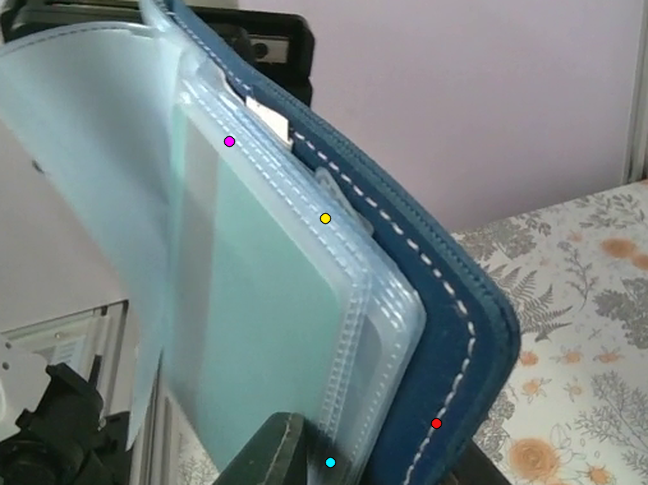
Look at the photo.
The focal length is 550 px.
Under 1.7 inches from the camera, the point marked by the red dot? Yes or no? No
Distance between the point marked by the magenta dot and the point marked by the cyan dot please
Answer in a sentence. A straight line from the point marked by the magenta dot to the point marked by the cyan dot would be 2.1 inches long.
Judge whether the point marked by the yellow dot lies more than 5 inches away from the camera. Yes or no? No
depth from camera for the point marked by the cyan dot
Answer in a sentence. The picture puts the point marked by the cyan dot at a depth of 3.4 inches.
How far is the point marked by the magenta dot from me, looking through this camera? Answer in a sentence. The estimated depth of the point marked by the magenta dot from the camera is 3.5 inches.
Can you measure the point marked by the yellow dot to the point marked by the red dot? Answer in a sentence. The real-world distance between the point marked by the yellow dot and the point marked by the red dot is approximately 1.2 inches.
